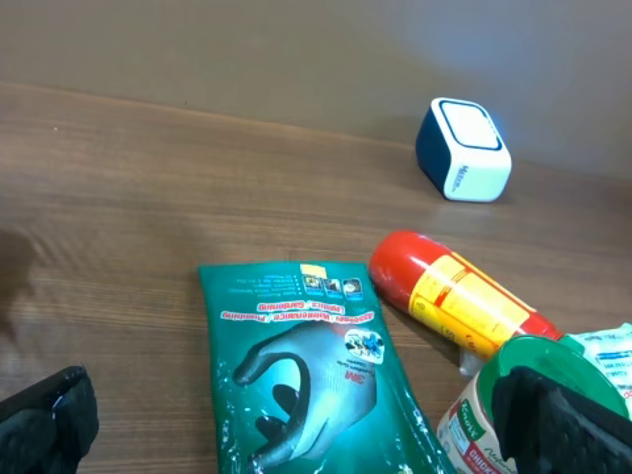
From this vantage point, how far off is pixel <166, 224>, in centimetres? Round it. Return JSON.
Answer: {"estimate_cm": 38}
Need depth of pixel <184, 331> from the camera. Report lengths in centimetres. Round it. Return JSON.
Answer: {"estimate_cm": 29}
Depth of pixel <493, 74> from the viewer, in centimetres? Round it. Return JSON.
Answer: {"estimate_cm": 60}
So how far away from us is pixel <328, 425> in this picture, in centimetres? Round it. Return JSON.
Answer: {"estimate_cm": 24}
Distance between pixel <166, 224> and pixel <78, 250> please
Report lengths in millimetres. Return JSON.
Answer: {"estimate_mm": 76}
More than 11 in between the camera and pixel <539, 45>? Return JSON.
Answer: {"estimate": true}
